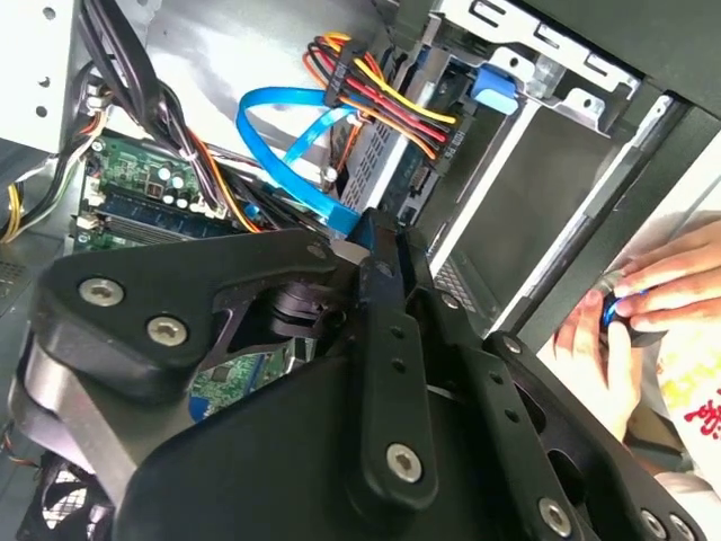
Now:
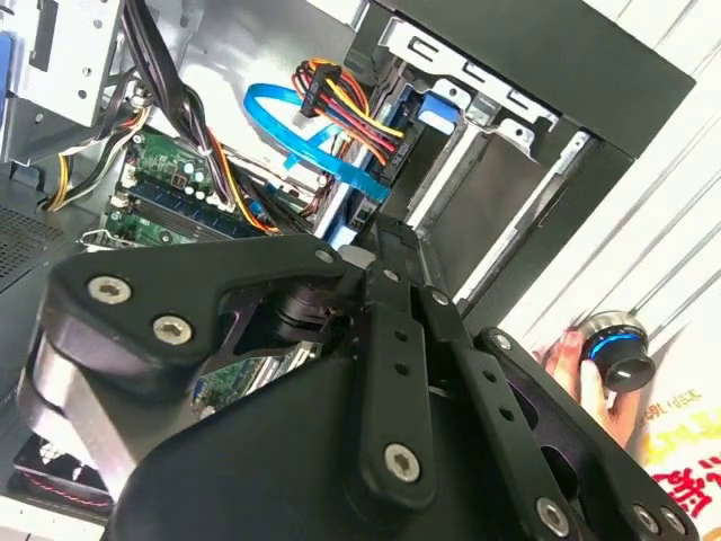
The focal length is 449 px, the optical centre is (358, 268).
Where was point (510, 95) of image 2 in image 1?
[588, 60]
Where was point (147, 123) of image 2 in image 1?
[106, 126]
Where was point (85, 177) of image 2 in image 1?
[39, 198]
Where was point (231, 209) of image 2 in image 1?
[221, 215]
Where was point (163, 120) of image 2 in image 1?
[126, 120]
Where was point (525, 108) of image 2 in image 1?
[604, 74]
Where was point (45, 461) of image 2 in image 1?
[53, 527]
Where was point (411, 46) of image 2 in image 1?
[473, 10]
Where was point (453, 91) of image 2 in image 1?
[514, 61]
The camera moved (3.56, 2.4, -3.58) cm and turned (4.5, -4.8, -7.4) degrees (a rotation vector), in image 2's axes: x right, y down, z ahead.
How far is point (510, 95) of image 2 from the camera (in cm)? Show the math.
In image 1: (588, 60)
Lens distortion: small
With the camera's turn undone = (588, 60) rotated by (-4.5, 4.8, 7.4) degrees = (653, 126)
Parallax in x = 653 − 510 = 143 px
Pixels from centre = 653 − 358 = 295 px
Depth = (focal length × move right − pixels from centre × move ahead) / parallax = (449 × 3.56 − 295 × (-3.58)) / 143 = (1598.44 − (-1056.1)) / 143 = 2654.54 / 143 = 18.6 cm
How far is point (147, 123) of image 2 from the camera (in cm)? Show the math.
In image 1: (106, 126)
Lens distortion: small
With the camera's turn undone = (106, 126) rotated by (-4.5, 4.8, 7.4) degrees = (175, 142)
Parallax in x = 175 − 147 = 28 px
Pixels from centre = 175 − 358 = -183 px
Depth = (focal length × move right − pixels from centre × move ahead) / parallax = (449 × 3.56 − (-183) × (-3.58)) / 28 = (1598.44 − 655.14) / 28 = 943.3 / 28 = 33.7 cm
